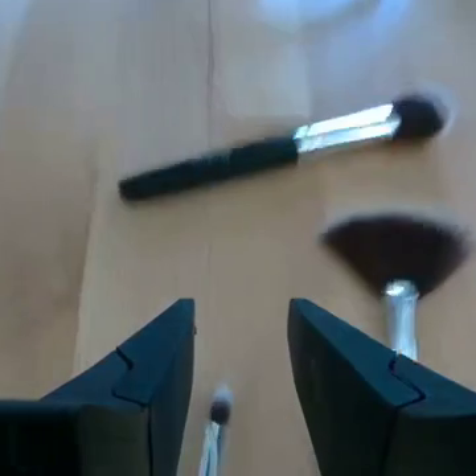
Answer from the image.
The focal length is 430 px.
the makeup brush near (405, 120) forward separation from the jaw tips along the tool axis - 0.100 m
left or right from the gripper to the makeup brush near (405, 120) - right
forward gap from fingertips along the tool axis to the thin dark brush handle near (234, 163) - 0.080 m
in-hand camera vertical offset from the gripper axis to the thin dark brush handle near (234, 163) - up 0.026 m
